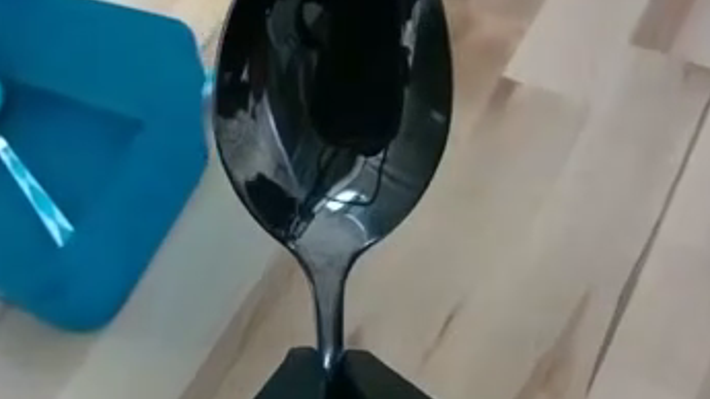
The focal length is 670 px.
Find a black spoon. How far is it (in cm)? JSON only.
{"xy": [332, 60], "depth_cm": 10.4}
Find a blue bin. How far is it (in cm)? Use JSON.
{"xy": [52, 112], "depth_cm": 33.8}
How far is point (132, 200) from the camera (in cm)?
25.5
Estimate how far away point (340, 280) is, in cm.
10.9
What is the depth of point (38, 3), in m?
0.292
